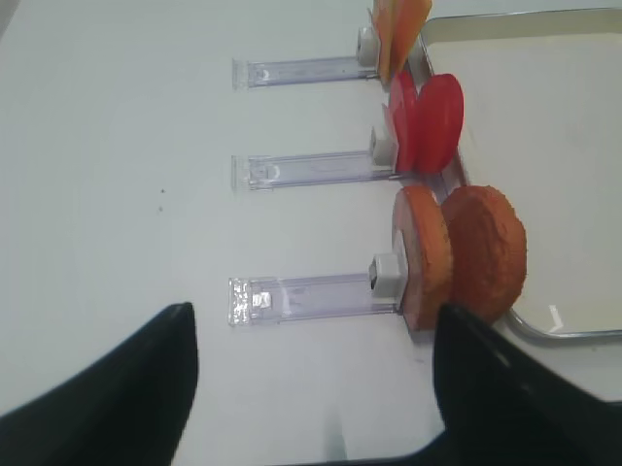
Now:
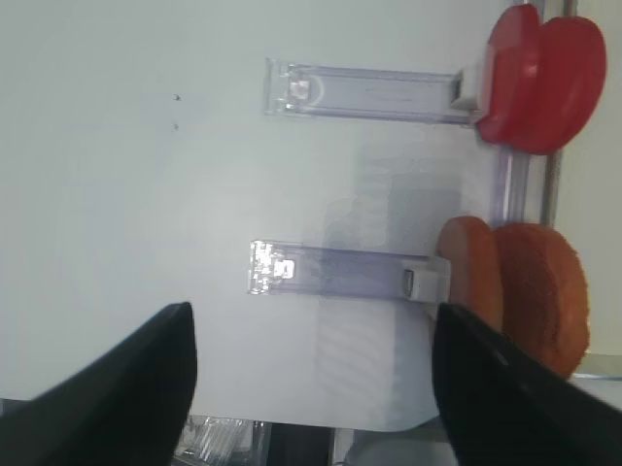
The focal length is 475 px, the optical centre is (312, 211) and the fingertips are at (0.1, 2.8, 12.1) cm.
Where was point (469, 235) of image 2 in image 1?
[412, 200]
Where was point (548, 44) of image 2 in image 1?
[424, 95]
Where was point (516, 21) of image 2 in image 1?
[399, 87]
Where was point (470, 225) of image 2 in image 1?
[412, 193]
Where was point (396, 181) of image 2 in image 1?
[347, 223]
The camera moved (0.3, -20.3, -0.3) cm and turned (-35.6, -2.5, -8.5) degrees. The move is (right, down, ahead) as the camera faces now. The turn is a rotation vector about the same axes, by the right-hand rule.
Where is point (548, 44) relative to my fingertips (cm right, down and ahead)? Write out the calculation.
Same point in image 1: (424, 95)
Lens distortion: small
Corrected for the turn = (424, 95) rotated by (35.6, 2.5, 8.5) degrees = (559, -311)
Parallax in y = -311 − 44 = -355 px
Pixels from centre = -311 − 211 = -522 px
Depth = (focal length × move down − pixels from centre × move ahead) ÷ parallax = (475 × (-20.3) − (-522) × (-0.3)) ÷ (-355) = (-9642.5 − 156.6) ÷ (-355) = -9799.1 ÷ (-355) = 27.6 cm
Right of the camera ≈ 13.6 cm
Down from the camera ≈ -9.6 cm
From the fingertips = (right, down, depth) − fingertips = (13.6, -9.6, 27.6) − (0.1, 2.8, 12.1) = (13.5, -12.4, 15.5) cm
Between the fingers? no
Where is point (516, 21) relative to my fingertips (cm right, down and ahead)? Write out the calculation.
Same point in image 1: (399, 87)
Lens distortion: small
Corrected for the turn = (399, 87) rotated by (35.6, 2.5, 8.5) degrees = (527, -334)
Parallax in y = -334 − 21 = -355 px
Pixels from centre = -334 − 211 = -545 px
Depth = (focal length × move down − pixels from centre × move ahead) ÷ parallax = (475 × (-20.3) − (-545) × (-0.3)) ÷ (-355) = (-9642.5 − 163.5) ÷ (-355) = -9806 ÷ (-355) = 27.6 cm
Right of the camera ≈ 11.7 cm
Down from the camera ≈ -10.9 cm
From the fingertips = (right, down, depth) − fingertips = (11.7, -10.9, 27.6) − (0.1, 2.8, 12.1) = (11.6, -13.7, 15.5) cm
Between the fingers? no
